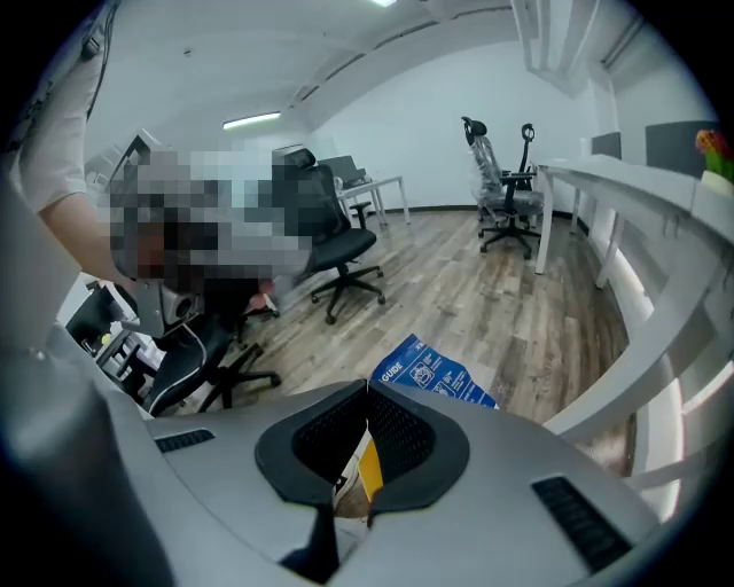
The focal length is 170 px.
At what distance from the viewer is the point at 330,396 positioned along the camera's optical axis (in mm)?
85

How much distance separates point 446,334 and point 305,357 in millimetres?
819

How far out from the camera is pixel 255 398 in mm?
821

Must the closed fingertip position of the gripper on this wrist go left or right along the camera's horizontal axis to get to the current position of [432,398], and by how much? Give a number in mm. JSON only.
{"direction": "right", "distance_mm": 41}

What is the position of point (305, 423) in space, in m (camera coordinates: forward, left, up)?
(0.060, 0.025, -0.052)

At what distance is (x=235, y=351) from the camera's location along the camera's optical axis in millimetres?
1215

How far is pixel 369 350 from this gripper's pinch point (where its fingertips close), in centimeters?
84.1

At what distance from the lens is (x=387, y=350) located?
88.2 centimetres

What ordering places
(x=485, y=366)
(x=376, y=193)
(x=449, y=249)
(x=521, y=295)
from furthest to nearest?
(x=376, y=193), (x=449, y=249), (x=521, y=295), (x=485, y=366)

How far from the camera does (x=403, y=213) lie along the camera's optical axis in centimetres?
330.3

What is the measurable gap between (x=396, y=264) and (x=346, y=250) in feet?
2.47

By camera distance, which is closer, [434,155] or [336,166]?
[336,166]

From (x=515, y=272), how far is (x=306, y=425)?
1490mm

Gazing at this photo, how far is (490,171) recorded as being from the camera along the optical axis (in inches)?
39.87

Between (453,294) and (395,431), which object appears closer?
(395,431)

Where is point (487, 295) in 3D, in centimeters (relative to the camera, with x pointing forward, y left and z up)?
(96.1, -75.6, 0.8)

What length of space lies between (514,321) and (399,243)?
155.0 centimetres

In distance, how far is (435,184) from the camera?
2.52 m

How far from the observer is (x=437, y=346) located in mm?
803

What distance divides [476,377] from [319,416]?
2.560ft

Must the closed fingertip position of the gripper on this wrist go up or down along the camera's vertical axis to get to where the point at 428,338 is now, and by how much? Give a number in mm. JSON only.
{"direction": "down", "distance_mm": 166}

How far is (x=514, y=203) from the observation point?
0.98 m

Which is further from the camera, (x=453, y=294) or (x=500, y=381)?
(x=453, y=294)

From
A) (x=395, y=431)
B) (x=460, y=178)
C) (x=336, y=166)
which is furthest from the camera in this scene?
(x=460, y=178)

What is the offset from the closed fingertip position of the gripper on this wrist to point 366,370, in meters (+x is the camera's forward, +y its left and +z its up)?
(0.708, -0.003, -0.313)

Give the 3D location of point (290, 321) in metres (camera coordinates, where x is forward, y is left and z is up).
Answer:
(1.350, 0.627, -0.206)

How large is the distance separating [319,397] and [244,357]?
1.23 m
